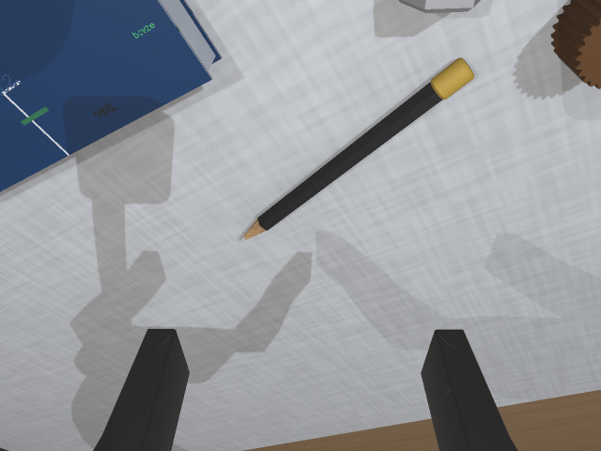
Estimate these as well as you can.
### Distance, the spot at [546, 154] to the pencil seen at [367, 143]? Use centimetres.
8.4 cm

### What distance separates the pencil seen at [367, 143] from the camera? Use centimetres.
17.9 cm

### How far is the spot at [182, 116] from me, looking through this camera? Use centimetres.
18.4 cm

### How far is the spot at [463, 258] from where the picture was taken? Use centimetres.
24.0 cm

